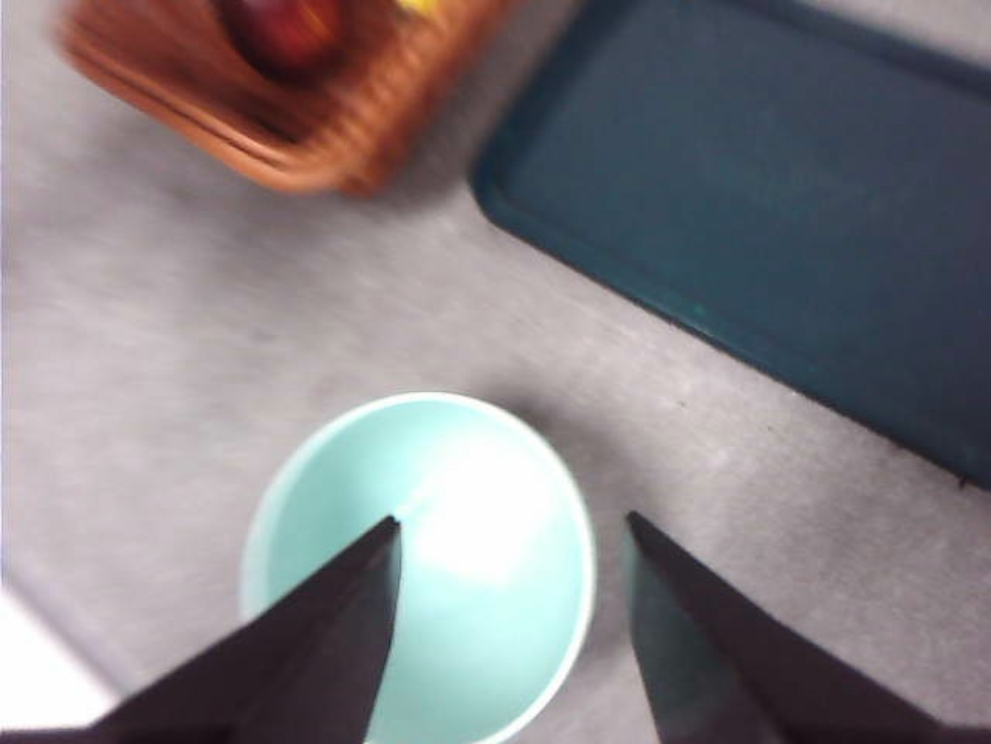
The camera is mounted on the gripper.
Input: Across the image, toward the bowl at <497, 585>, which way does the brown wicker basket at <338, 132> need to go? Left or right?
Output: right
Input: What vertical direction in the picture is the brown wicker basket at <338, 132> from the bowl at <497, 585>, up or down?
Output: up
